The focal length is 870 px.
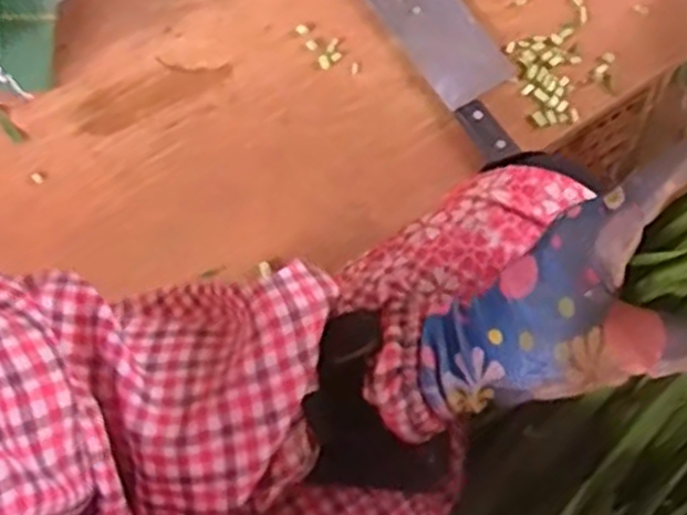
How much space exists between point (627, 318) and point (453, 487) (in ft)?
0.651

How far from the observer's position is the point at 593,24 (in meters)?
0.713

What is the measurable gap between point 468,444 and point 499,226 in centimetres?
11.8

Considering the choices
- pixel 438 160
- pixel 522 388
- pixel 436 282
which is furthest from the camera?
pixel 438 160

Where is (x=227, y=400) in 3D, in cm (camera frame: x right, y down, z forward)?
(-4.4, 5.4, 36.2)

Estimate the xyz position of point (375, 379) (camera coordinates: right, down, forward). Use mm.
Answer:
(14, 48, 359)

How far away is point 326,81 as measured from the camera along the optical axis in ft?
2.361

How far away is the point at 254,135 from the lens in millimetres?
707

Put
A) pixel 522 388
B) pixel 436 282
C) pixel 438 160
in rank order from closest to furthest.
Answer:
pixel 522 388, pixel 436 282, pixel 438 160

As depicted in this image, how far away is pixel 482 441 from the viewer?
0.473m

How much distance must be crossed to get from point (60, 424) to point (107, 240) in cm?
36.5

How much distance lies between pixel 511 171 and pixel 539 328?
166 mm

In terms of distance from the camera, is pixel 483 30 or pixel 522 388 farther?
pixel 483 30

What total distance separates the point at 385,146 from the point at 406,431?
0.351m

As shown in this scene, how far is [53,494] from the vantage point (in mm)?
319

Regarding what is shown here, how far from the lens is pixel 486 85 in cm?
69.4

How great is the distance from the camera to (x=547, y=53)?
27.73 inches

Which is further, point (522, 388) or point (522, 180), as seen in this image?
point (522, 180)

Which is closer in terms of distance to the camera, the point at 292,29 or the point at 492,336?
the point at 492,336

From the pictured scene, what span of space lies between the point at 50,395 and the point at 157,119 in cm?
42.2

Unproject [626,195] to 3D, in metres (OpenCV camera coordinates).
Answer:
(0.119, -0.026, 0.351)

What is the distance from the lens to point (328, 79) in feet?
2.363

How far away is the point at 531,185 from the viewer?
48.7cm
